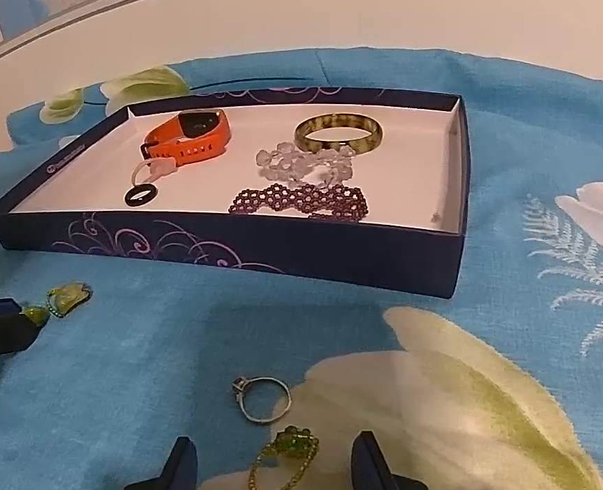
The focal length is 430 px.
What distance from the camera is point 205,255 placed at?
0.647 feet

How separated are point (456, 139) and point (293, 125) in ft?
0.41

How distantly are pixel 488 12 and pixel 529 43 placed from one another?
4.7 centimetres

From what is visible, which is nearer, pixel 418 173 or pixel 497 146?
pixel 418 173

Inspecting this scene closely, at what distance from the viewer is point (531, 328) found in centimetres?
15.0

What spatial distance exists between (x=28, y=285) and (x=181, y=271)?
10.3cm

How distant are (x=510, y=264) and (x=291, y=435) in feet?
0.42

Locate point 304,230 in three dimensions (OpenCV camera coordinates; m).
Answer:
(0.001, -0.006, 0.169)

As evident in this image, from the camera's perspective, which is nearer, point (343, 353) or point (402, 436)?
point (402, 436)

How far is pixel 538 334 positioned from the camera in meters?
0.15

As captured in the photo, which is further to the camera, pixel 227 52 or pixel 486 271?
pixel 227 52

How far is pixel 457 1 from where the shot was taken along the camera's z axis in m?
0.33

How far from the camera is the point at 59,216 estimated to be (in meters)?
0.21

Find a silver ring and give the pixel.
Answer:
[262,400]

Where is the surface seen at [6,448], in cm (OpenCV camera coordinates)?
(-12.0, 7.6, 12.7)

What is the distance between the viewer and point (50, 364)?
0.532 ft

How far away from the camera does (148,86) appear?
0.44 m

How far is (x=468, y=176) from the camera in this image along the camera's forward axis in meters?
0.19
